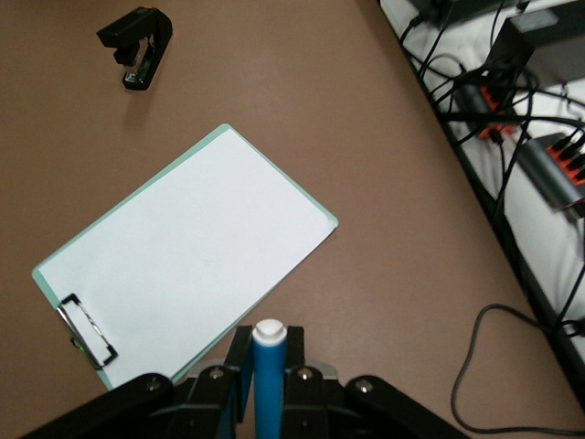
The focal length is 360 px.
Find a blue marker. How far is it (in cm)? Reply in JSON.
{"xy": [269, 334], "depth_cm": 14.7}
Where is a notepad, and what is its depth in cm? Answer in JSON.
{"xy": [165, 273], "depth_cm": 41.3}
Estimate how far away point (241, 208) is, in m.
0.445
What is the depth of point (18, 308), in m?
0.406
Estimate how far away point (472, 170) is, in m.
0.465
